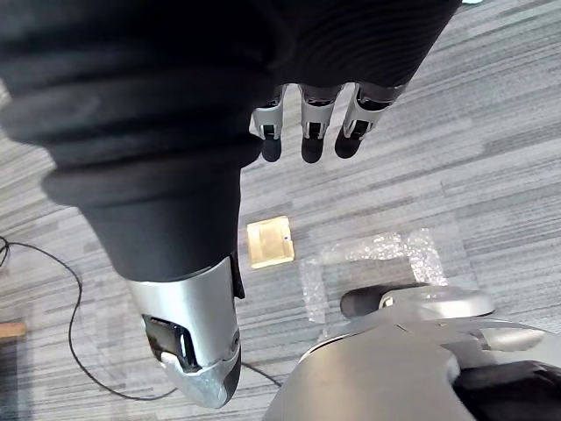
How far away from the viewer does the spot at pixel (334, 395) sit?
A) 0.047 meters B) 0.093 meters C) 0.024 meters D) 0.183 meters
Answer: B) 0.093 meters
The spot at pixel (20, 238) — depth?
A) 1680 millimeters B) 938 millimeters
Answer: B) 938 millimeters
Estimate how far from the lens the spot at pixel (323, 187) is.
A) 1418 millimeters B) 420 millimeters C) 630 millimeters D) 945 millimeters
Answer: C) 630 millimeters
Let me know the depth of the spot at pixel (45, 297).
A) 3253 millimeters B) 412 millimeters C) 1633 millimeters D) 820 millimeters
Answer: D) 820 millimeters
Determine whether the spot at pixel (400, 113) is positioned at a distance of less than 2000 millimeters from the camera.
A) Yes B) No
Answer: A) Yes
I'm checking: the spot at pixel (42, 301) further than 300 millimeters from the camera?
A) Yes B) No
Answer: A) Yes
